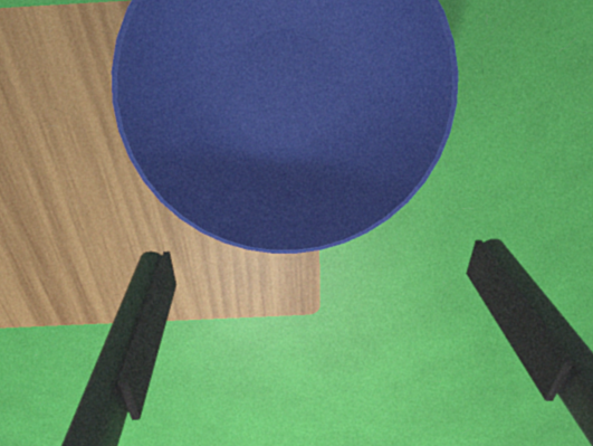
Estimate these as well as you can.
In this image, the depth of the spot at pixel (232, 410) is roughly forty-four centimetres.
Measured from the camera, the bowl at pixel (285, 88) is twenty-six centimetres away.
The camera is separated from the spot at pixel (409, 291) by thirty-six centimetres.
